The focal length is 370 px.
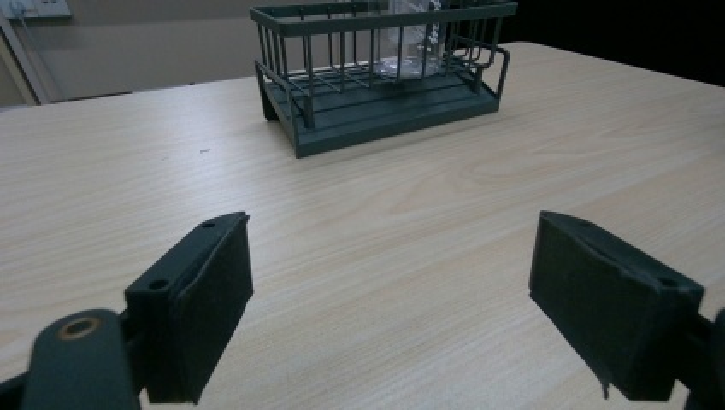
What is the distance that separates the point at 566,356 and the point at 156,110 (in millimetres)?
440

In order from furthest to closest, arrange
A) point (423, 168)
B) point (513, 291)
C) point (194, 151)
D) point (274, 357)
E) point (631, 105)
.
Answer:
point (631, 105) > point (194, 151) > point (423, 168) > point (513, 291) > point (274, 357)

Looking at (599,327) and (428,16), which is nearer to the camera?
(599,327)

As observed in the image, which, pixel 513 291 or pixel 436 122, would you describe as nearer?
pixel 513 291

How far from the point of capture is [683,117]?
1.308 feet

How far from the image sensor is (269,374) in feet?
0.509

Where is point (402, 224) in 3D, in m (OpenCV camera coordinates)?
(0.027, 0.013, 0.242)

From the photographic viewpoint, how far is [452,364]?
160 mm

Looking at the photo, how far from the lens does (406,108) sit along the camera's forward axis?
35.6 centimetres

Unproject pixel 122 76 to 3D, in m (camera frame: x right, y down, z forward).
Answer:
(-0.959, -0.517, 1.476)

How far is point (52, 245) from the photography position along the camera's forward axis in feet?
0.726

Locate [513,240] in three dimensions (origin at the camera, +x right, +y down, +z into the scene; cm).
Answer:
(9.5, 2.2, 23.0)

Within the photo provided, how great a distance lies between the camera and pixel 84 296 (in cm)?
18.8

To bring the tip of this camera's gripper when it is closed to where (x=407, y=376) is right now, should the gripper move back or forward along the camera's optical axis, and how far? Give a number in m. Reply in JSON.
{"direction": "forward", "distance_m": 0.043}

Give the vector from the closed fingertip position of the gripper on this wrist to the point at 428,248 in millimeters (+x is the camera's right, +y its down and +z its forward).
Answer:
(30, 20, 110)

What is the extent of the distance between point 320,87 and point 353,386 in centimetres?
27.7

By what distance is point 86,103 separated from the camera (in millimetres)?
431

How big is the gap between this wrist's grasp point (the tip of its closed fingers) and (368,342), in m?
0.080

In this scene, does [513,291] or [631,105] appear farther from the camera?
[631,105]

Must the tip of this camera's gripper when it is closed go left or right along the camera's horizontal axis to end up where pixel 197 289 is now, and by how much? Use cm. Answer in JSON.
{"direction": "left", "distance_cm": 4.2}

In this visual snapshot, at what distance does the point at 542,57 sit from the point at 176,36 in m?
1.432

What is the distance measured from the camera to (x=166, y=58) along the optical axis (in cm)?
151.3

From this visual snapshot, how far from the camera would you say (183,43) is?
1512 mm

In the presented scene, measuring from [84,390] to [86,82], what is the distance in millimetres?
1808

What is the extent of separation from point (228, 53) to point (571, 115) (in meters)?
1.557

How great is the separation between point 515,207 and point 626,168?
12.7 cm

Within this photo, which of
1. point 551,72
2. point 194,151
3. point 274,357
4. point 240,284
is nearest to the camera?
point 240,284
